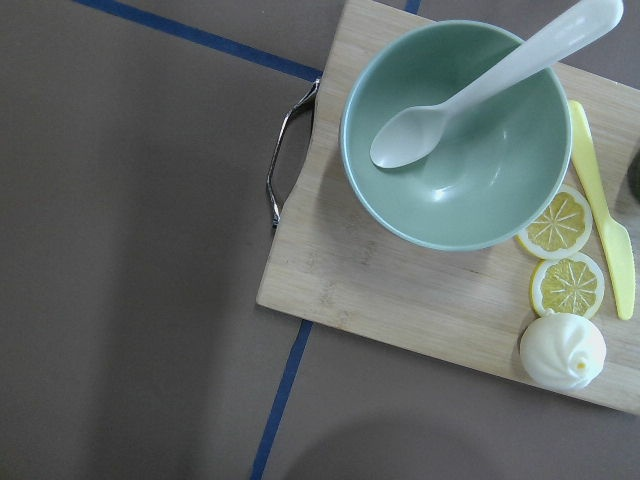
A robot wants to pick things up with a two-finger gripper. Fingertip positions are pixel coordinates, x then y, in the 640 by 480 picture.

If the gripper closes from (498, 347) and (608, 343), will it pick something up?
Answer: Yes

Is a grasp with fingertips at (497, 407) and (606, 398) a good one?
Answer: No

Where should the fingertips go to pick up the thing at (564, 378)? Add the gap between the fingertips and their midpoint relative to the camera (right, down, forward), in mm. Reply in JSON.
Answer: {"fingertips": [[524, 393], [581, 301]], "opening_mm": 83, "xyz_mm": [177, 83, 353]}

